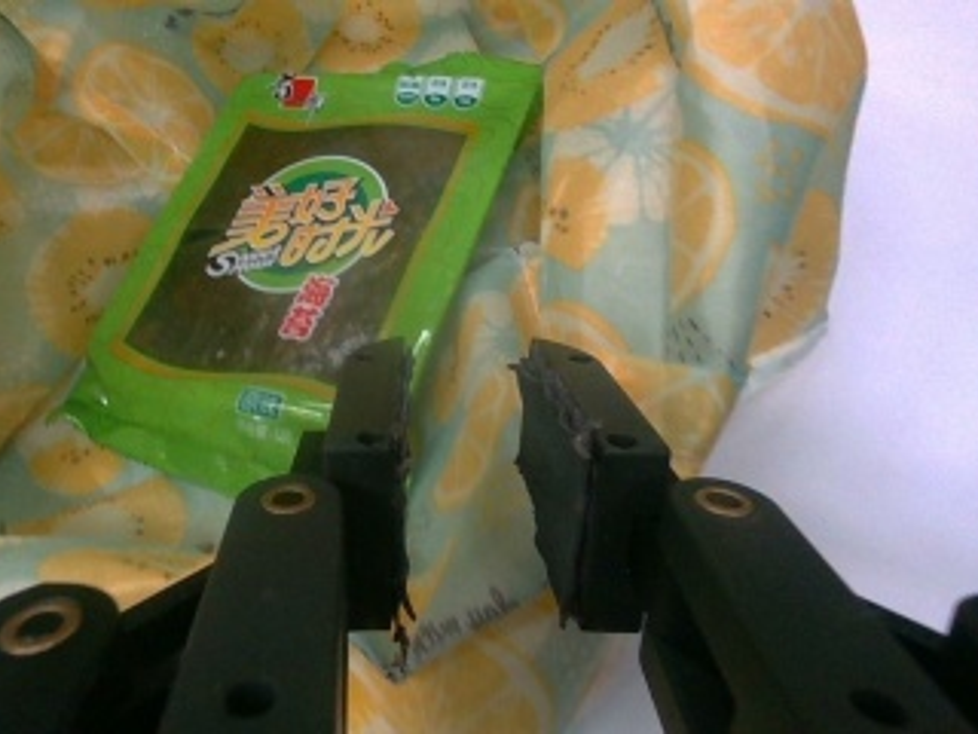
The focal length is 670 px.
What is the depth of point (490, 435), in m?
0.134
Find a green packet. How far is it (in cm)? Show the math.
Location: (304, 258)
Endpoints: (204, 484), (375, 75)
Size in the image = √((375 - 204)² + (484 - 75)²) = 443 px
Real size ≈ 13.7 cm
Depth = focal length · real size / size in the image = 670 · 13.7 / 443 = 20.7 cm
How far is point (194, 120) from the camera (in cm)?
21.9
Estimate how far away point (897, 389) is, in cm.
17.7
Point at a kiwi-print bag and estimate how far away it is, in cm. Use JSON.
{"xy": [59, 133], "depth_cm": 19.5}
